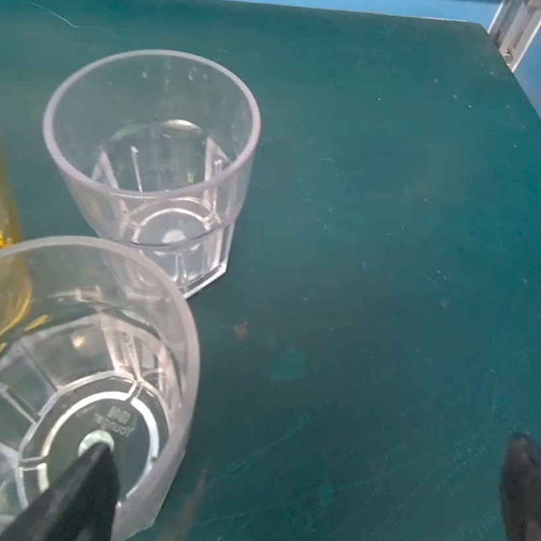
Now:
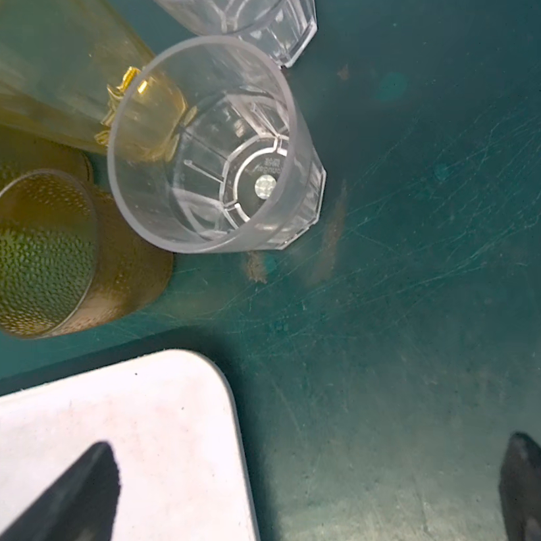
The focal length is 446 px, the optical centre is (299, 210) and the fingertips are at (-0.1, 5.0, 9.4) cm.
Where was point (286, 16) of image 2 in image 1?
[202, 250]
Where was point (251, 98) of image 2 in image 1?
[129, 328]
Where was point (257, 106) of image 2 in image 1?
[132, 339]
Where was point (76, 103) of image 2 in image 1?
out of view
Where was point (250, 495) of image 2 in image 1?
out of view
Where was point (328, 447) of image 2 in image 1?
out of view
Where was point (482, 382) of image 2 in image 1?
out of view
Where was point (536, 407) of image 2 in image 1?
out of view
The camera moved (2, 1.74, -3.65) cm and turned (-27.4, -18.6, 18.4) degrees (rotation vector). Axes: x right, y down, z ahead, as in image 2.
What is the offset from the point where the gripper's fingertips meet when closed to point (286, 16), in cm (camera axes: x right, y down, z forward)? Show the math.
In image 1: (202, 250)
Lens distortion: small
With the camera's turn undone = (202, 250) rotated by (27.4, 18.6, -18.4) degrees = (329, 37)
Shift in x = 329 - 286 = 43 px
Pixels from centre = 329 - 299 = 30 px
Depth = (focal length * move right - pixels from centre * move ahead) / shift = (446 * 2 - 30 * (-3.65)) / 43 = (892 - (-109.5)) / 43 = 1001.5 / 43 = 23.3 cm
Right of the camera: about -0.7 cm
Down from the camera: about -9.4 cm
Offset = (right, down, depth) - fingertips = (-0.7, -9.4, 23.3) - (-0.1, 5.0, 9.4) = (-0.6, -14.4, 13.9) cm
Would the fingertips close on that exact spot? no
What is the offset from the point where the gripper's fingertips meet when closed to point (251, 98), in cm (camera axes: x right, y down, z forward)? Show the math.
In image 1: (129, 328)
Lens distortion: small
With the camera's turn undone = (129, 328) rotated by (27.4, 18.6, -18.4) degrees = (292, 133)
Shift in x = 292 - 251 = 41 px
Pixels from centre = 292 - 299 = -7 px
Depth = (focal length * move right - pixels from centre * move ahead) / shift = (446 * 2 - (-7) * (-3.65)) / 41 = (892 - 25.55) / 41 = 866.45 / 41 = 21.1 cm
Right of the camera: about -2.3 cm
Down from the camera: about -4.9 cm
Offset = (right, down, depth) - fingertips = (-2.3, -4.9, 21.1) - (-0.1, 5.0, 9.4) = (-2.2, -9.9, 11.7) cm
Would the fingertips close on that exact spot? no
